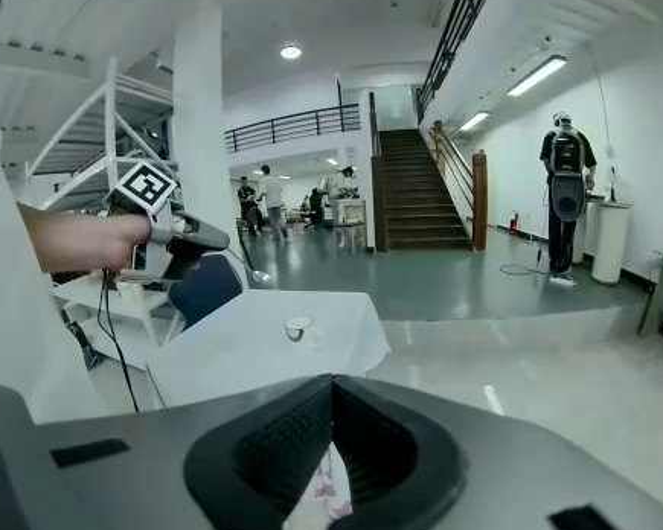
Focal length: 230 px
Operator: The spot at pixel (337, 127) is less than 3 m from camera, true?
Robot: no
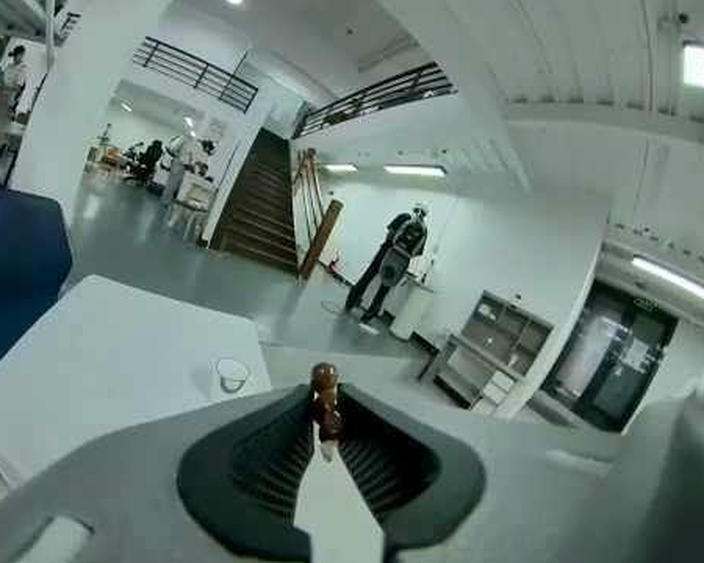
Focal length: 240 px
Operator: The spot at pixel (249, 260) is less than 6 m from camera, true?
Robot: yes
